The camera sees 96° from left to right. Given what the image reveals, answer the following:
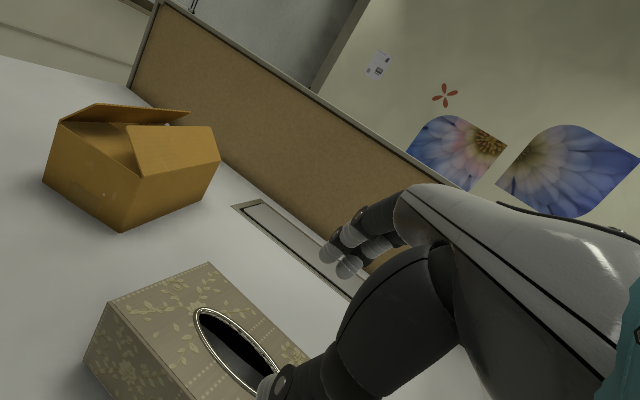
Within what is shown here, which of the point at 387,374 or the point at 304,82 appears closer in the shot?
the point at 387,374

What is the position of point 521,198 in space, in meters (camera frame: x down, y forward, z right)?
(-0.012, 2.224, 1.559)

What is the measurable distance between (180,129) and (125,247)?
0.189 meters

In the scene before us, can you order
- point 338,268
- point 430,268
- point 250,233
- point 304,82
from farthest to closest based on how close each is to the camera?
point 304,82, point 250,233, point 338,268, point 430,268

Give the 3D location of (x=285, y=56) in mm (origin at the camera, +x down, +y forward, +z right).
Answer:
(-1279, 2561, -307)

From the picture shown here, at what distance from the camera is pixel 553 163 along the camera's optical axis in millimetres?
2128

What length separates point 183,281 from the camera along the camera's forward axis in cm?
28.4

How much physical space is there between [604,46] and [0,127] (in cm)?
299.8

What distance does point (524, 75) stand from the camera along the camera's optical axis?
2118 mm

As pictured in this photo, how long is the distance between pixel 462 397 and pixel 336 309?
26.0 cm

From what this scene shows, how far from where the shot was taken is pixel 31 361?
23.0 centimetres

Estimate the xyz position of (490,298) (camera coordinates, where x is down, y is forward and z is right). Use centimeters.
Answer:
(2.0, 6.0, 3.5)

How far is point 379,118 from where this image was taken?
250.0 centimetres

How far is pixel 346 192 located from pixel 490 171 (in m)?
2.037

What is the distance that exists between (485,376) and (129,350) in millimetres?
255

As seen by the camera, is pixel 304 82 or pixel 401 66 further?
pixel 304 82

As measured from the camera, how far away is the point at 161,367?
21.0 cm

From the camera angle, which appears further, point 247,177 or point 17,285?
point 247,177

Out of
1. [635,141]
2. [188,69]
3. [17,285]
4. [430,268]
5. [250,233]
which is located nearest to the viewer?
[430,268]

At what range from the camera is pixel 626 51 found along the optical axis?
1.916 m

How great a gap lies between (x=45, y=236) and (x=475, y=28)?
2733 millimetres

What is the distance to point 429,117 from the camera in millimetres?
2367

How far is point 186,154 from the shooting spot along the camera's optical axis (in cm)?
44.7
